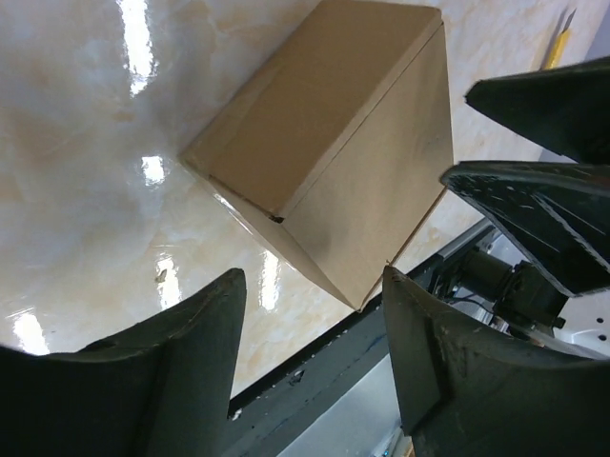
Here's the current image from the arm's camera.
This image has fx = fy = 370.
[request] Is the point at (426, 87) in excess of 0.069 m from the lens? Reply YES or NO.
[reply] YES.
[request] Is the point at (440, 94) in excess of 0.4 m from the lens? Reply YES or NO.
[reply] NO.
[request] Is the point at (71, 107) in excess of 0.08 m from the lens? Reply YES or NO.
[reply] YES.
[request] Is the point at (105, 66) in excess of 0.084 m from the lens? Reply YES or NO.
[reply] YES.
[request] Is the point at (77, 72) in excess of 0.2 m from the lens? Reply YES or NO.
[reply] NO.
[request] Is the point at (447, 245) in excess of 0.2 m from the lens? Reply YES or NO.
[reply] YES.
